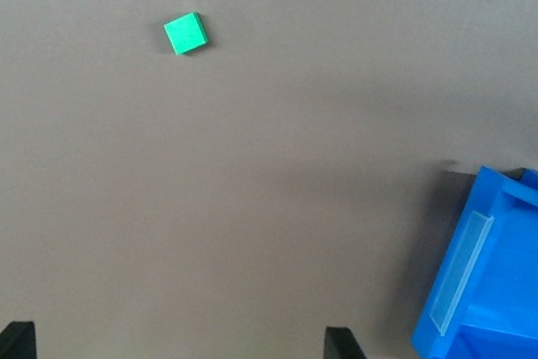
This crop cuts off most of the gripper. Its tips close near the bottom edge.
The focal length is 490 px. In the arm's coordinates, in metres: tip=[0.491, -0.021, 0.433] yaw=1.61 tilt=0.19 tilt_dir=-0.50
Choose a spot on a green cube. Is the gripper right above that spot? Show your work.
Green cube: pixel (186, 30)
Going straight down, the gripper lands at: (237, 134)
Error right in the picture ~ -0.052 m
Error up in the picture ~ 0.118 m
Picture right, in the arm's axes = (cos(yaw), sin(yaw)) = (cos(1.61), sin(1.61)) = (-0.039, 0.999)
Picture up, in the arm's axes = (-sin(yaw), cos(yaw)) = (-0.999, -0.039)
Move = error right * picture right + error up * picture up = -0.052 * (-0.039, 0.999) + 0.118 * (-0.999, -0.039) = (-0.116, -0.057) m
New position = tip + move = (0.491, -0.021) + (-0.116, -0.057) = (0.375, -0.078) m
Distance to move = sqrt((-0.116)**2 + (-0.057)**2) = 0.129 m
Lined up (within 0.02 m)? 0.129 >= 0.02, so no
